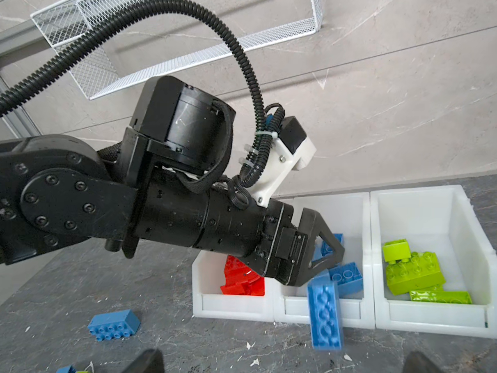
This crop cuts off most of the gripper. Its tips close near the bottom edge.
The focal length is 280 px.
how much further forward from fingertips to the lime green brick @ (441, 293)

7.3 in

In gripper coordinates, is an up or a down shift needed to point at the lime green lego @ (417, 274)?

down

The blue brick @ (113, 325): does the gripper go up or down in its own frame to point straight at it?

down

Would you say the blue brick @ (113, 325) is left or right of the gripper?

left

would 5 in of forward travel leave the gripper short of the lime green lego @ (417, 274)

yes

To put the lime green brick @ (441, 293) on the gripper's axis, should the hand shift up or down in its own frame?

down

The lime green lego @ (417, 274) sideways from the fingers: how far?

right by 6.4 in

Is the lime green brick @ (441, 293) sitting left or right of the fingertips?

right

